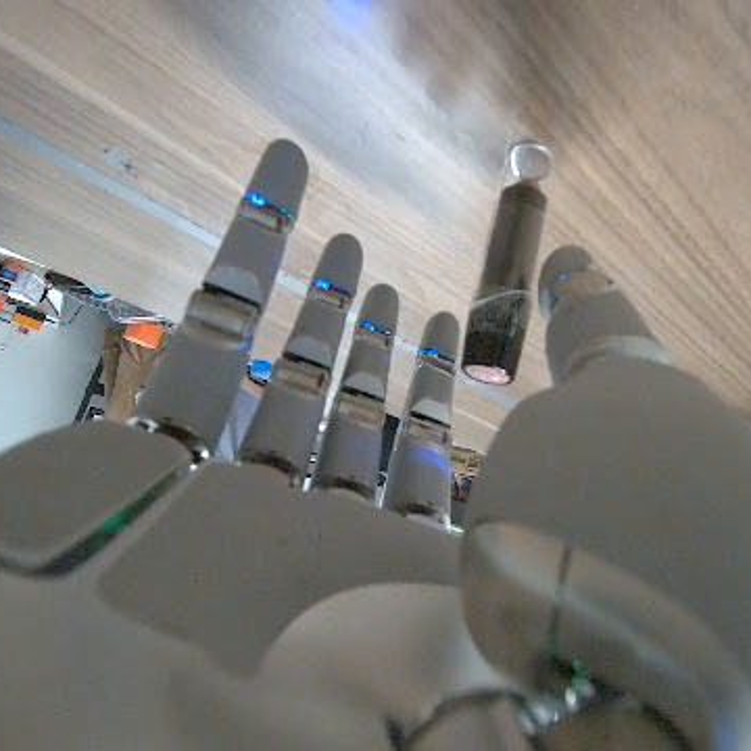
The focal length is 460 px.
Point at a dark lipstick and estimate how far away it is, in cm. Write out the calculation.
Position in the image: (501, 272)
Edge pixels: (484, 383), (537, 145)
Size in the image = √((537 - 484)² + (383 - 145)²) = 244 px
Physical size ≈ 8.0 cm
Distance = focal length · physical size / size in the image = 460 · 8.0 / 244 = 15.1 cm
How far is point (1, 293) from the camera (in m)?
0.952
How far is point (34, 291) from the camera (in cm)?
99.5
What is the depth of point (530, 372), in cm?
36.1
